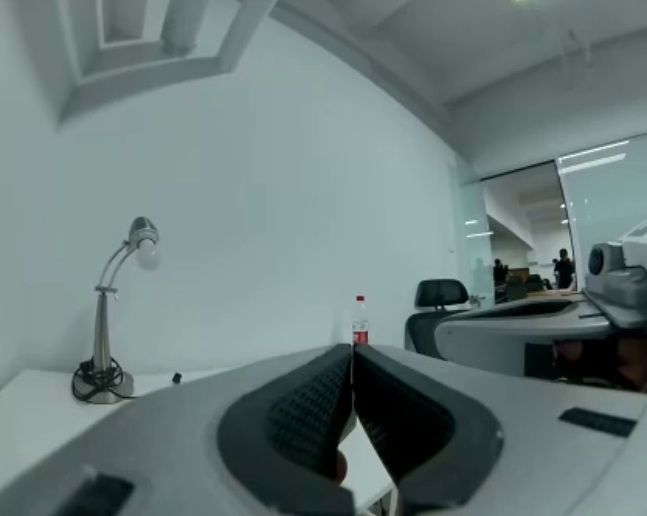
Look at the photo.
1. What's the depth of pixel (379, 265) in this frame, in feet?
4
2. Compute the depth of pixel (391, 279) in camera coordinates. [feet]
4
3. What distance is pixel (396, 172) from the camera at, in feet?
4
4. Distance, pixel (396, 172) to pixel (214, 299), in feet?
4
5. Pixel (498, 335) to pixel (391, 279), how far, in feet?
4
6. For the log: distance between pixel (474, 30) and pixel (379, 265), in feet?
8
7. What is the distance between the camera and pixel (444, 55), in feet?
6
